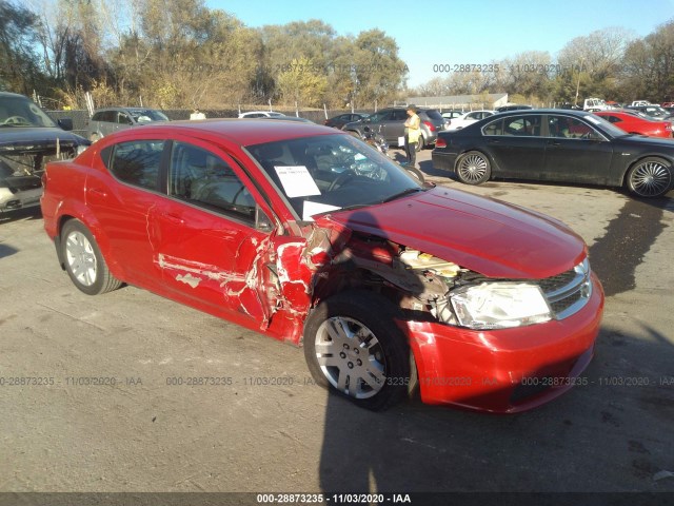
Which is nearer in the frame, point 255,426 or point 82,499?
point 82,499

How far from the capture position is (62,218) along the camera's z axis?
4.68 meters

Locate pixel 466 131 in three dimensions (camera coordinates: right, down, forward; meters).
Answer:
(2.79, -2.63, 10.60)

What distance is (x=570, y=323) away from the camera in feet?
8.82

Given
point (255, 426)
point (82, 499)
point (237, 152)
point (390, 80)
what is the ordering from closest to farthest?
point (82, 499) < point (255, 426) < point (237, 152) < point (390, 80)

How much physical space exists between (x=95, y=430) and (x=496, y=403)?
223 cm

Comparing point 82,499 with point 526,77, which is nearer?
point 82,499

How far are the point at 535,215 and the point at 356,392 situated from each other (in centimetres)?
183

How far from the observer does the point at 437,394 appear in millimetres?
2633

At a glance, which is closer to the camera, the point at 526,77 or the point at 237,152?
the point at 237,152

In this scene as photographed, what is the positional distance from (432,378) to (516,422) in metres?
0.62

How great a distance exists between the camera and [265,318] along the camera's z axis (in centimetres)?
321

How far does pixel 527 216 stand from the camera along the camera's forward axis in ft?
11.2

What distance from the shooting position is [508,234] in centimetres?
296

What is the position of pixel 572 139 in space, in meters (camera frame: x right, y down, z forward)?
(4.40, -2.12, 9.16)

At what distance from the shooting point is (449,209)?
10.9ft

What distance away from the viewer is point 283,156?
3.51 metres

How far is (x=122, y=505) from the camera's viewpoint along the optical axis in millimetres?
2258

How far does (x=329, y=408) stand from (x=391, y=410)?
0.37 m

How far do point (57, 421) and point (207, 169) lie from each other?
185 centimetres

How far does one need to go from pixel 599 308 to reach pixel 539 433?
86 centimetres

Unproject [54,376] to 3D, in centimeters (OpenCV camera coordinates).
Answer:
(-194, 85, 336)

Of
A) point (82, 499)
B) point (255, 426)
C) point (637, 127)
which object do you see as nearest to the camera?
point (82, 499)
